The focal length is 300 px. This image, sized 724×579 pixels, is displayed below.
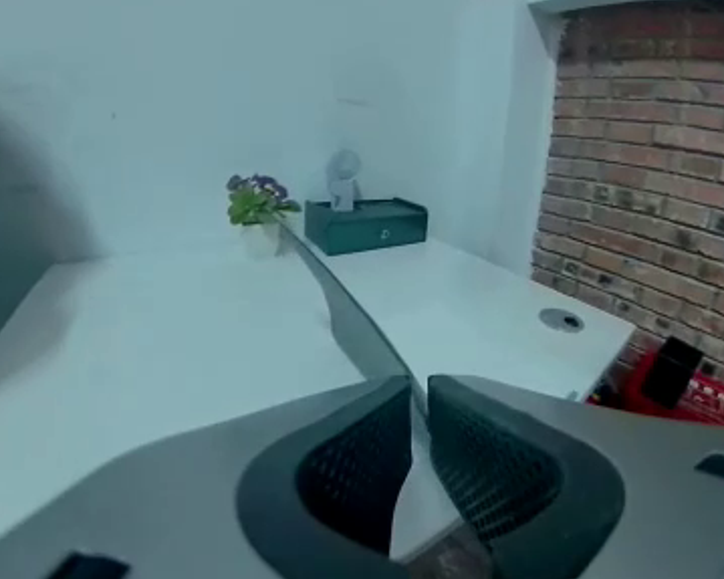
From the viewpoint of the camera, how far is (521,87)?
59.6 centimetres

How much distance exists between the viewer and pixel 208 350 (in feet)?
1.07

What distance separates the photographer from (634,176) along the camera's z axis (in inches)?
20.78

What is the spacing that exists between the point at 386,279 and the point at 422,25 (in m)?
0.63

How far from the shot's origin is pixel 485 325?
37.3 centimetres

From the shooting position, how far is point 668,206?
18.74 inches

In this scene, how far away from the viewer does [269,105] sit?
51.2 centimetres

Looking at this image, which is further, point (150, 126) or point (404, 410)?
point (150, 126)

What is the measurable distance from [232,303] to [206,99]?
0.37 meters

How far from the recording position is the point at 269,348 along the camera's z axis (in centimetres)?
33.7

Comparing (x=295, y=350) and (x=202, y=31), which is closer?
(x=295, y=350)

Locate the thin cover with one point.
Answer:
(347, 305)

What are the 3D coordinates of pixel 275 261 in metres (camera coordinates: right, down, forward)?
(-0.154, -0.047, 0.540)

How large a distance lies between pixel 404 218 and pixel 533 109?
497 millimetres

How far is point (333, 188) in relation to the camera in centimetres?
59.4

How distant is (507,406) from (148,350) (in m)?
0.36

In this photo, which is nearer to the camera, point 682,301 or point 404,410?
point 404,410

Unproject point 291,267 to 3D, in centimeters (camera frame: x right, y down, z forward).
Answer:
(-12.0, -3.6, 52.0)
